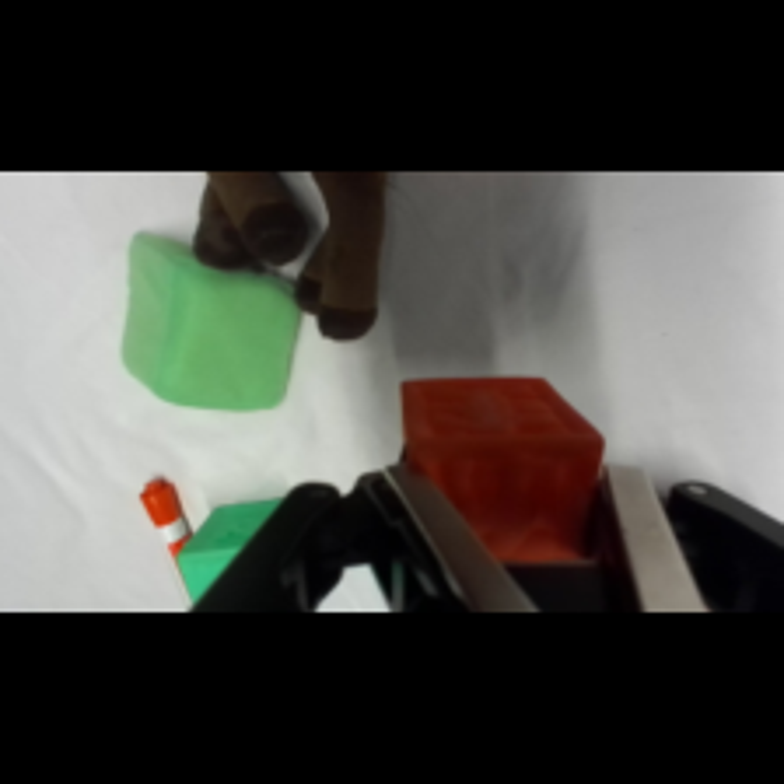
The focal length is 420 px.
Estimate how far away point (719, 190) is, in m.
0.22
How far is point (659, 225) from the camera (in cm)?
22.2
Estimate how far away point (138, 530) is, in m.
0.29
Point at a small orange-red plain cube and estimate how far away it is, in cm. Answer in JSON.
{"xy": [544, 477], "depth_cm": 11.0}
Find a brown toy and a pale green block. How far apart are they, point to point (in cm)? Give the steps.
Brown toy: at (250, 218), depth: about 17.7 cm
Pale green block: at (197, 337), depth: about 20.8 cm
Gap in the image plane: about 5.8 cm
Depth gap = 20.8 - 17.7 = 3.1 cm
Total distance = sqrt(gap in the image plane^2 + depth gap^2) = sqrt(5.8^2 + 3.1^2) = 6.6 cm
